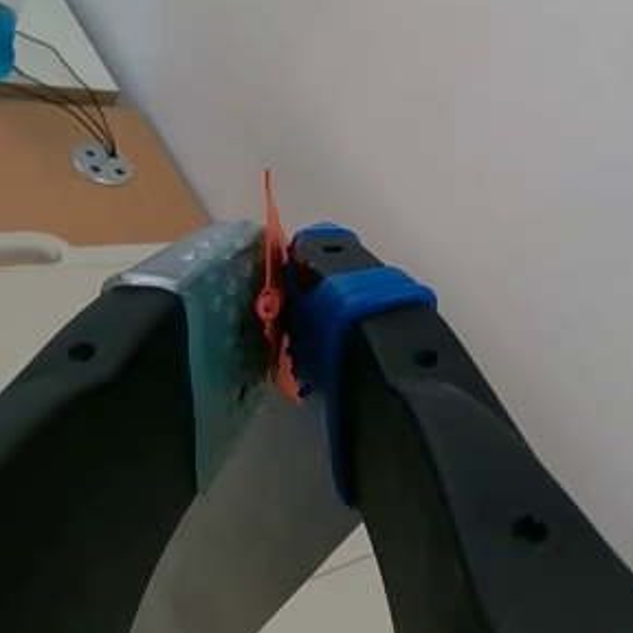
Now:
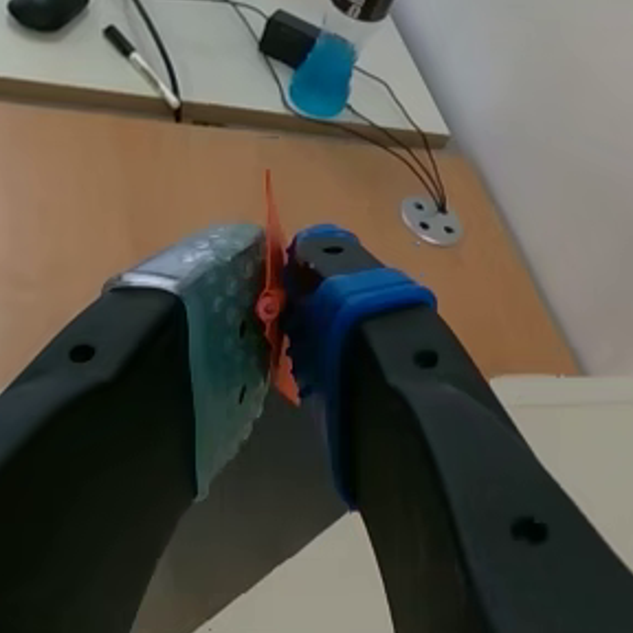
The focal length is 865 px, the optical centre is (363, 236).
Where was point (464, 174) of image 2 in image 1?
[134, 124]
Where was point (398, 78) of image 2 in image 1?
[64, 41]
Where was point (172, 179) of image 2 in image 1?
out of view
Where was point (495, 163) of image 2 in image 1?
[161, 112]
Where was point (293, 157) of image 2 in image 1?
out of view
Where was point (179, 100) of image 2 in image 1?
out of view
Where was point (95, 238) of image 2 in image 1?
out of view
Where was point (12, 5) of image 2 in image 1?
out of view
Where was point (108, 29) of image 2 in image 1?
out of view
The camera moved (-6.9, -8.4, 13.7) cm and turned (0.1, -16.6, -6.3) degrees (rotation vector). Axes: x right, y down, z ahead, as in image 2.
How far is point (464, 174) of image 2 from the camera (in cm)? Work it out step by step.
In image 1: (134, 124)
Lens distortion: small
Without the rotation = (134, 124) rotated by (-0.1, 16.6, 6.3) degrees = (402, 119)
Parallax in x = 402 - 464 = -62 px
Pixels from centre = 402 - 363 = 39 px
Depth = (focal length · move right - pixels from centre · move ahead) / parallax = (865 · (-6.9) - 39 · 13.7) / (-62) = (-5968.5 - 534.3) / (-62) = -6502.8 / (-62) = 104.9 cm
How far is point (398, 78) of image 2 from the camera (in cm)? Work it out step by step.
In image 1: (64, 41)
Lens distortion: small
Without the rotation = (64, 41) rotated by (-0.1, 16.6, 6.3) degrees = (347, 36)
Parallax in x = 347 - 398 = -51 px
Pixels from centre = 347 - 363 = -16 px
Depth = (focal length · move right - pixels from centre · move ahead) / parallax = (865 · (-6.9) - (-16) · 13.7) / (-51) = (-5968.5 - (-219.2)) / (-51) = -5749.3 / (-51) = 112.7 cm
